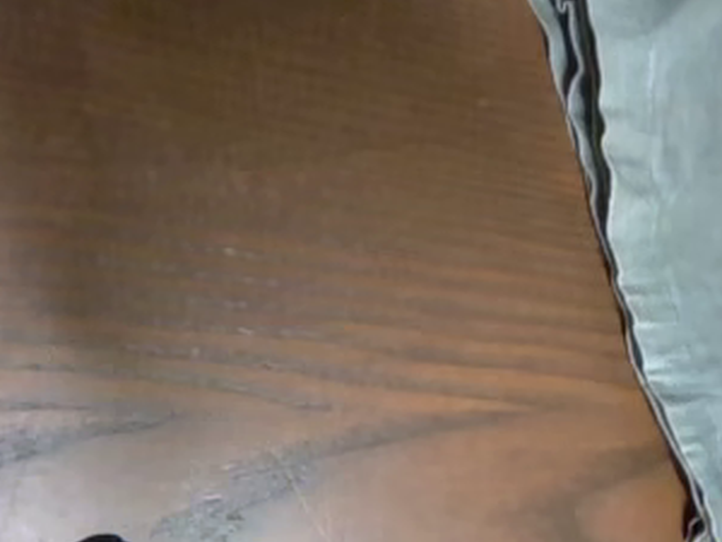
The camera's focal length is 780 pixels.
If I'm looking through this camera, how far away is pixel [102, 439] (mm)? A rough figure will do. Leave out the unit. 223
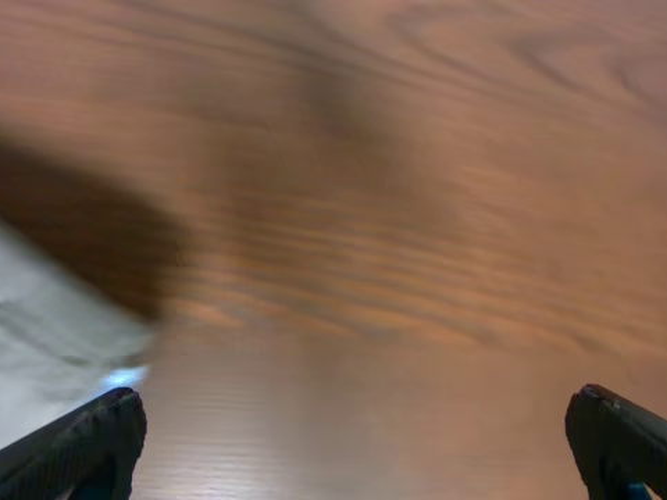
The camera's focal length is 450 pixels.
If I'm looking through this camera, how far away is pixel [78, 72] (mm)? A rough figure will do. Leave out the unit. 321
